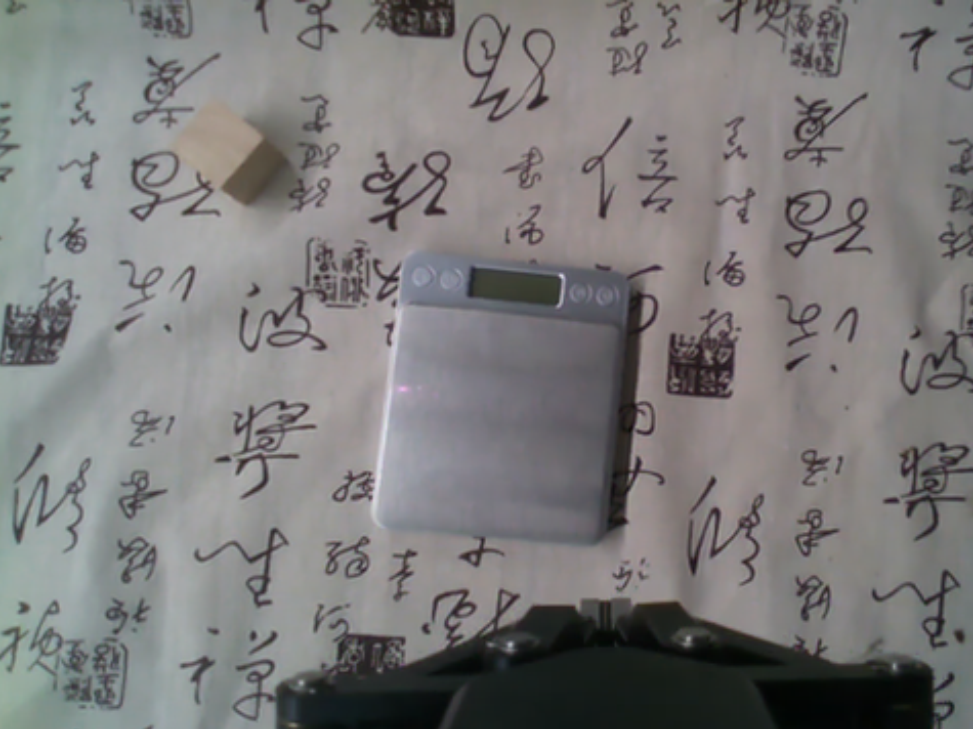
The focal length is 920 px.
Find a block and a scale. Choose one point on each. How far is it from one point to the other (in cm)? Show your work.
Block: pixel (222, 146), depth ~ 40.7 cm
Scale: pixel (509, 328), depth ~ 41.9 cm
Offset in the image plane ~ 14.7 cm
Depth offset = 41.9 - 40.7 = 1.2 cm
Total distance = sqrt(offset in the image plane**2 + depth offset**2) = sqrt(14.7**2 + 1.2**2) = 14.7 cm
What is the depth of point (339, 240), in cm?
43.0
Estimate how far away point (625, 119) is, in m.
0.441
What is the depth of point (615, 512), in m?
0.423
